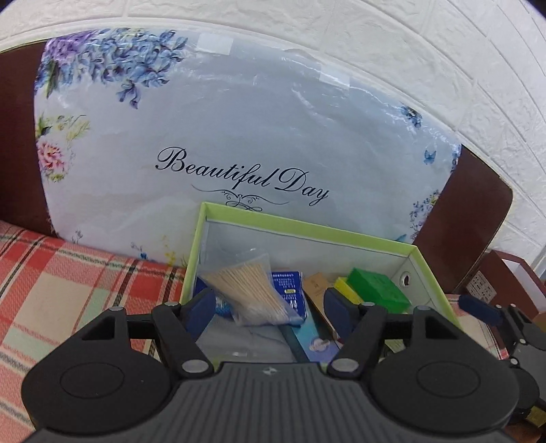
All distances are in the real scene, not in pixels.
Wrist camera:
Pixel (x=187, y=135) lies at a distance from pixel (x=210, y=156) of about 2.9cm.
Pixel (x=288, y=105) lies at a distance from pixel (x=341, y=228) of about 14.8cm.
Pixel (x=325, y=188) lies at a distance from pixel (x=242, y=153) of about 9.0cm.
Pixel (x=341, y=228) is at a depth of 28.0cm.
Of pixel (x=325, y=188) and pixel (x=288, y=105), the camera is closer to pixel (x=288, y=105).
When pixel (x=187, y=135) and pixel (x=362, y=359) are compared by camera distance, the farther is pixel (x=187, y=135).
